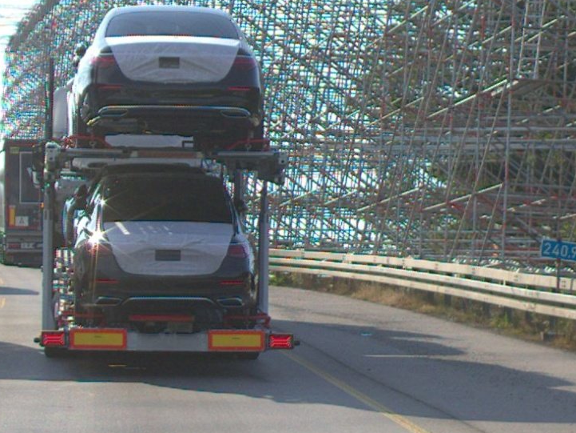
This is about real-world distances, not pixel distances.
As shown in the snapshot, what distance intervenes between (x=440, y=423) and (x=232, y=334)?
6.22 meters

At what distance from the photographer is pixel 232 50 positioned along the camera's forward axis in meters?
26.8

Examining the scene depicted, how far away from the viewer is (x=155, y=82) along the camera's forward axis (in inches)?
1055

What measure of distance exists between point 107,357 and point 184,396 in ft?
22.9

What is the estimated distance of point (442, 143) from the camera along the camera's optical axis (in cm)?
6531

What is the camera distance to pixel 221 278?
2685cm

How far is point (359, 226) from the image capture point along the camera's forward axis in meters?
70.0

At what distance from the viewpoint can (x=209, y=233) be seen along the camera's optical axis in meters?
26.8

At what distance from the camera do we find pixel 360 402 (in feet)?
77.7

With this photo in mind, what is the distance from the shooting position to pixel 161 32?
27.3 meters

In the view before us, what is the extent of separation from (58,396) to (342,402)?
2466mm

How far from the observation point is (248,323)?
101 feet

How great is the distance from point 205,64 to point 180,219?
1560 millimetres

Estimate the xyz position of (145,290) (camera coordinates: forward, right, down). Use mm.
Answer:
(26674, -1389, 718)

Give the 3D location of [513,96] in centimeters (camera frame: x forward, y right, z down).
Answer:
(5495, 452, -239)

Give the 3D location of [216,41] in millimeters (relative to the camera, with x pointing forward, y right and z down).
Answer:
(26802, -699, -1704)
